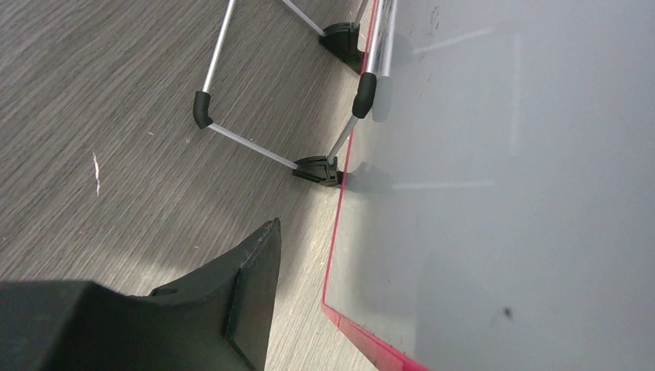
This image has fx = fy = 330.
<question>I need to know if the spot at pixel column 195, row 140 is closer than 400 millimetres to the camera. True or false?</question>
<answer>True</answer>
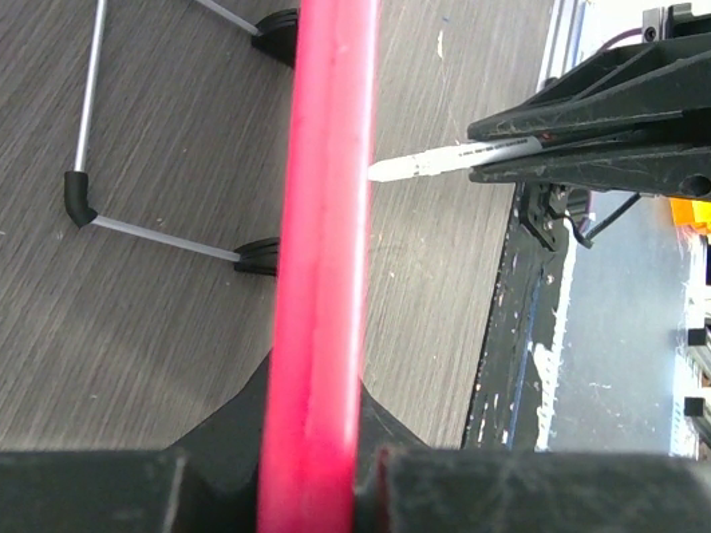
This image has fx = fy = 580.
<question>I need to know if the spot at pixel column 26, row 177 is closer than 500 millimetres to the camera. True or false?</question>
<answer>True</answer>
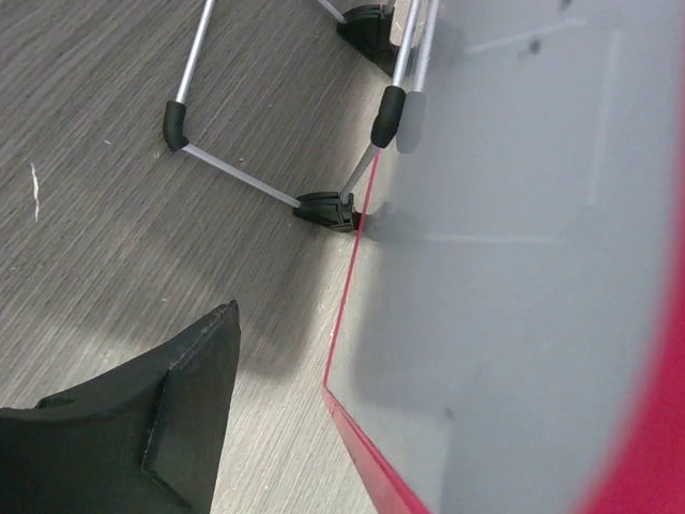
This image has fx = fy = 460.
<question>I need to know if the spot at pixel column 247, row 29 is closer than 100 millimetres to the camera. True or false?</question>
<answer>False</answer>
